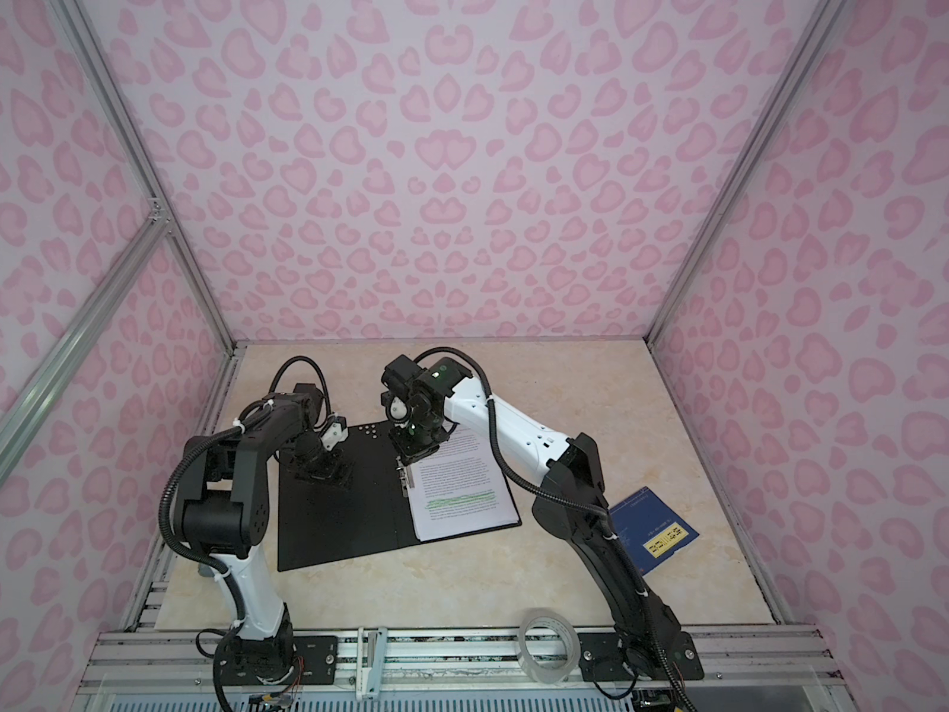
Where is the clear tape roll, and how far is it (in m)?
(573, 645), 0.717 m
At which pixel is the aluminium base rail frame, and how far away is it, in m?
(780, 666), 0.747 m
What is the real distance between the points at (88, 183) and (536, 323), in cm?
102.6
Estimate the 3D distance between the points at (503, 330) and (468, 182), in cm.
43.9
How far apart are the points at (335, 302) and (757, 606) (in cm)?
109.4
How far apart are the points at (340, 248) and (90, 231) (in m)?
0.476
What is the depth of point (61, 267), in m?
0.706
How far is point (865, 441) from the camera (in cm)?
69.6
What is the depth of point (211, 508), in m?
0.511
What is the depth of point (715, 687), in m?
0.735
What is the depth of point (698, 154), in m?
0.894
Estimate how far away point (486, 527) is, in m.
0.892
